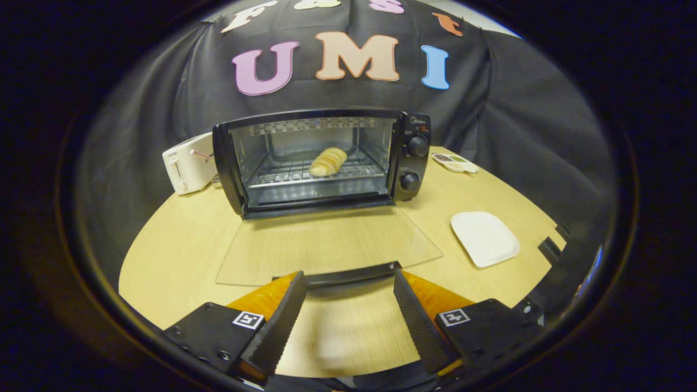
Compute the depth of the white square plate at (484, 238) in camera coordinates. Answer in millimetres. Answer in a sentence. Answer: Relative to the camera, the white square plate at (484, 238) sits at a depth of 233 millimetres.
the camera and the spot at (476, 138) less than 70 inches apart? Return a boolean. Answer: true
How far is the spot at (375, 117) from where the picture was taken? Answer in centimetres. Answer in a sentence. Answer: Looking through the camera, the spot at (375, 117) is about 24.3 centimetres away.
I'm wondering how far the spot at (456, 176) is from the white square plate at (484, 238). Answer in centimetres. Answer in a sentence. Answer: The distance of the white square plate at (484, 238) from the spot at (456, 176) is about 32.9 centimetres.
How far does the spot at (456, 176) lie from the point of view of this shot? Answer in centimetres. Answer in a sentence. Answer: The estimated depth of the spot at (456, 176) from the camera is 50.1 centimetres.
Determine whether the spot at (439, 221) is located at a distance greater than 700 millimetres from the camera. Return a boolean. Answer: false
